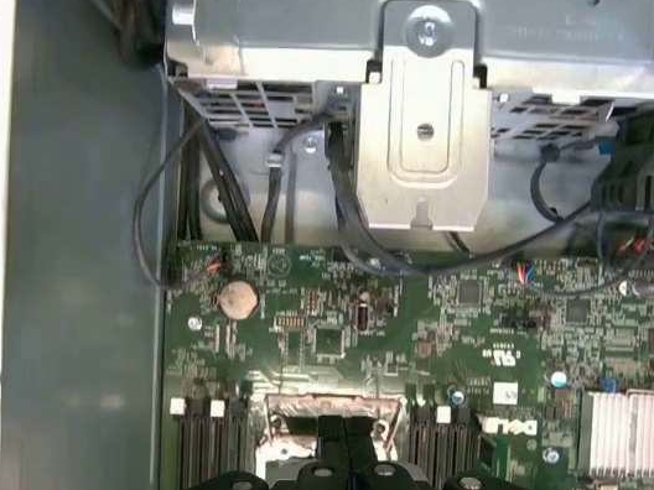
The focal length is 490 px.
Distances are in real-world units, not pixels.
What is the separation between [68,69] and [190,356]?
0.159 m

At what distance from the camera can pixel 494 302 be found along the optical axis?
0.265 m

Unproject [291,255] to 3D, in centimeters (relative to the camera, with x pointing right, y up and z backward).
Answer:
(-1.9, -0.6, -26.3)

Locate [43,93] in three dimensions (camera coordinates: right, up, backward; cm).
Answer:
(-8.2, 4.4, -14.0)

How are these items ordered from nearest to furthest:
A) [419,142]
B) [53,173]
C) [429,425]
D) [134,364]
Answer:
[53,173]
[419,142]
[134,364]
[429,425]

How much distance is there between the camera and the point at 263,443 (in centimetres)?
26.1

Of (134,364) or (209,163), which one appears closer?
(134,364)

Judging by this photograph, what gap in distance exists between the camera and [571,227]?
0.906 feet

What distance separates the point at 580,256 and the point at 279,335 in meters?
0.174

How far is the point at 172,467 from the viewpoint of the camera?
0.262 metres

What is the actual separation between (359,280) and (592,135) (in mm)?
136

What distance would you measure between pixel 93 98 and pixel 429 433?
225mm

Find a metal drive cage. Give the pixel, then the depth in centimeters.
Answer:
[424, 129], 18.4 centimeters

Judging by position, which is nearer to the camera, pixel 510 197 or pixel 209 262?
pixel 209 262

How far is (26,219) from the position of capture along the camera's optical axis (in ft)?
0.436

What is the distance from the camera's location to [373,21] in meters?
0.180

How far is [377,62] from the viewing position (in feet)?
0.602

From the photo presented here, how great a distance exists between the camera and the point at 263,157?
0.278 metres
